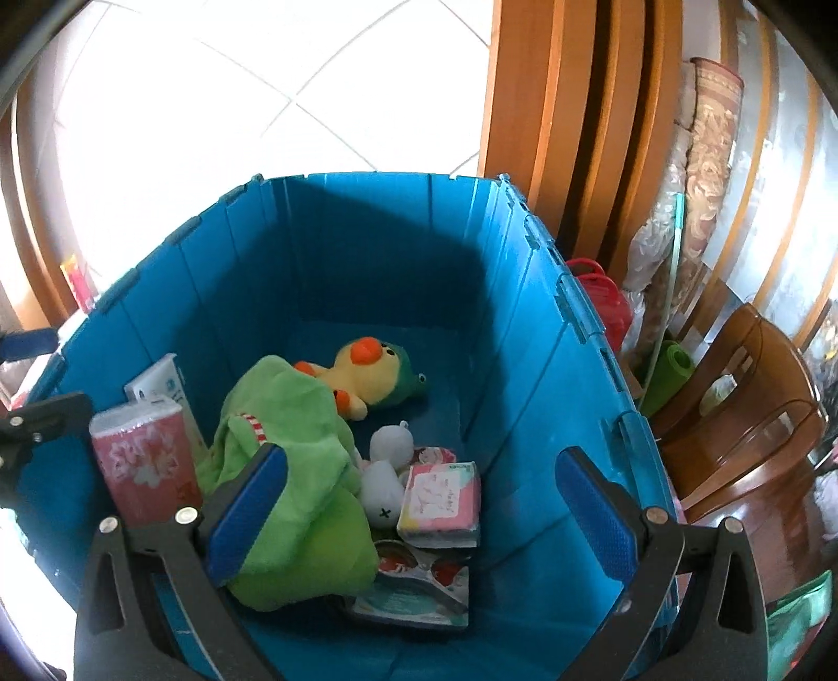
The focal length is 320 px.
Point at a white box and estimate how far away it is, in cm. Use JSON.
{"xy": [162, 387], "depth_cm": 23.7}
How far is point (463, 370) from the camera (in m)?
0.503
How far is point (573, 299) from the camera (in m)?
0.189
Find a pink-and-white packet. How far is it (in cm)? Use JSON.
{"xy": [440, 497], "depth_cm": 27.8}
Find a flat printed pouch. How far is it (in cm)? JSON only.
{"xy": [413, 592], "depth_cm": 23.4}
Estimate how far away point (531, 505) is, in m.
0.194
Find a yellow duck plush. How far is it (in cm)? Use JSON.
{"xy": [372, 377], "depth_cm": 42.3}
